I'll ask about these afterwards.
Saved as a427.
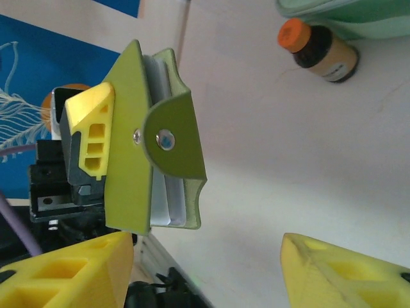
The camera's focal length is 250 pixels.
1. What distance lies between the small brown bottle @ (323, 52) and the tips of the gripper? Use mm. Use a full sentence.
The small brown bottle @ (323, 52) is located 239 mm from the end effector's fingertips.
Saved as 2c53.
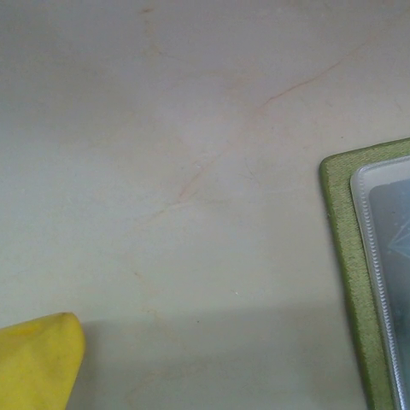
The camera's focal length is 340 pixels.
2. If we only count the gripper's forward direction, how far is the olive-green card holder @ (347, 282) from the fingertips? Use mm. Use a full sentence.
Ignoring sideways offset, the olive-green card holder @ (347, 282) is ahead of the fingertips along the gripper's axis by 17 mm.
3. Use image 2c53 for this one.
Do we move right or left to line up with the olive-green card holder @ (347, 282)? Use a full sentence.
Relative to my fingers, the olive-green card holder @ (347, 282) is on my right.
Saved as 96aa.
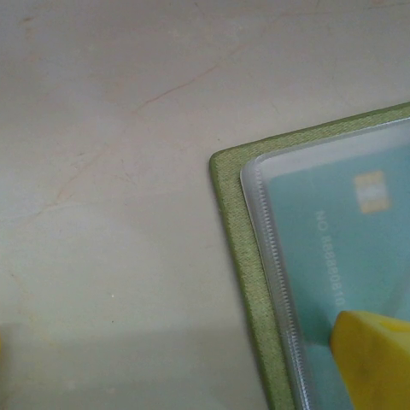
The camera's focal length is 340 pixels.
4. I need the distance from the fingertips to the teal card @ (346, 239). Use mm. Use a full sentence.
The straight-line distance between the gripper tips and the teal card @ (346, 239) is 58 mm.
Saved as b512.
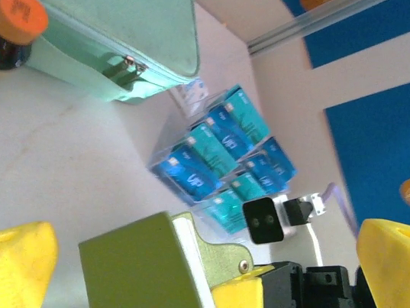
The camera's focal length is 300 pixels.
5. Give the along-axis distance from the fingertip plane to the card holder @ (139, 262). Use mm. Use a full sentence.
The remaining forward travel before the fingers are even with the card holder @ (139, 262) is 40 mm.
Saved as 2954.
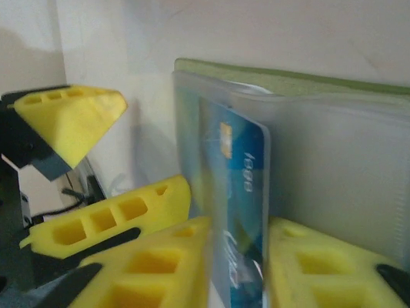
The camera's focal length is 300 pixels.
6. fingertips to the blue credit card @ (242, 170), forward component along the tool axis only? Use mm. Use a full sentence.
The approach depth from the fingertips to the blue credit card @ (242, 170) is about 5 mm.
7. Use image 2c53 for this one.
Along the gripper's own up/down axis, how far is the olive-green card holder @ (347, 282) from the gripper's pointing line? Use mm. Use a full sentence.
Aligning the fingers with the olive-green card holder @ (347, 282), as seen in the wrist camera, takes a vertical move of 3 mm up.
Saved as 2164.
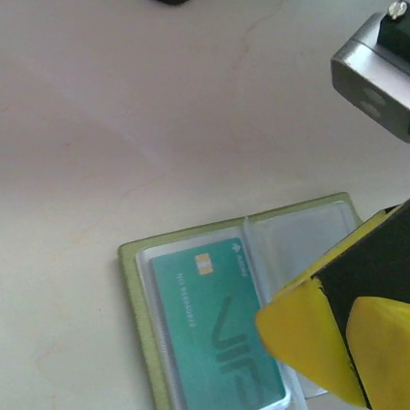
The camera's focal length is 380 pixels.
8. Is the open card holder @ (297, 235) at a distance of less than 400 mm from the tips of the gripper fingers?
Yes
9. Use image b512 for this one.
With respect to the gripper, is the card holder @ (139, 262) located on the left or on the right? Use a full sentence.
Relative to the gripper, the card holder @ (139, 262) is on the left.
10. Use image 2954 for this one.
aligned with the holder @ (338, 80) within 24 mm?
No
